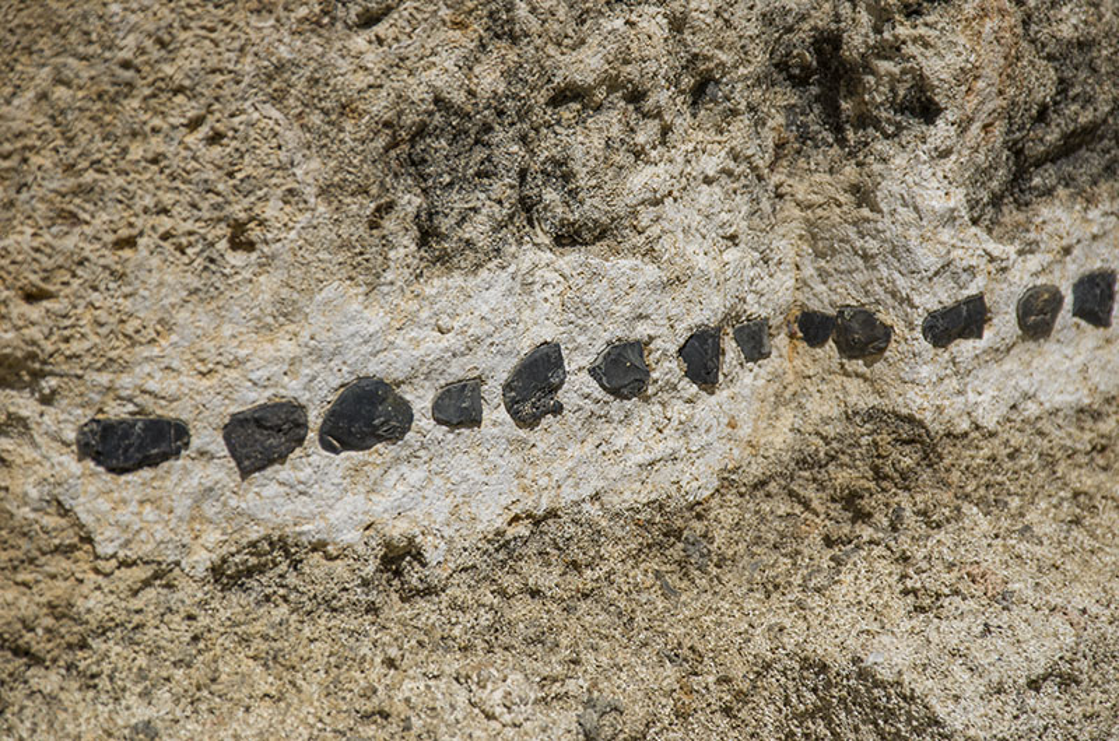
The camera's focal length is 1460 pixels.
estimated depth of point (2, 136) (centimeters) ... 31
estimated depth of point (698, 87) (centimeters) ... 37
estimated depth of the flat black stone at (132, 442) (centimeters) ... 32
estimated depth of point (504, 589) (centimeters) ... 37
